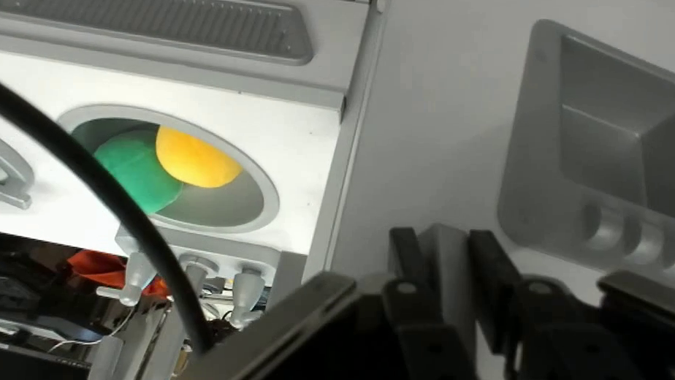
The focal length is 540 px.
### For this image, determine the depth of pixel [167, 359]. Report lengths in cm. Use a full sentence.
Pixel [167, 359] sits 47.5 cm from the camera.

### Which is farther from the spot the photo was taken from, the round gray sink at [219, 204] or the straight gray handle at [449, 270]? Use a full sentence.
Of the round gray sink at [219, 204] and the straight gray handle at [449, 270], the more remote from the camera is the round gray sink.

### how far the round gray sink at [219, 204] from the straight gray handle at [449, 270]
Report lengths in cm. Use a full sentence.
The round gray sink at [219, 204] and the straight gray handle at [449, 270] sit about 32.9 cm from each other.

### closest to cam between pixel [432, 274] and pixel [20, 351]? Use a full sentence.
Looking at pixel [432, 274] and pixel [20, 351], the camera sits closer to pixel [432, 274].

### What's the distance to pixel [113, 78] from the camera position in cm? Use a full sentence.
Relative to the camera, pixel [113, 78] sits at a depth of 30.8 cm.

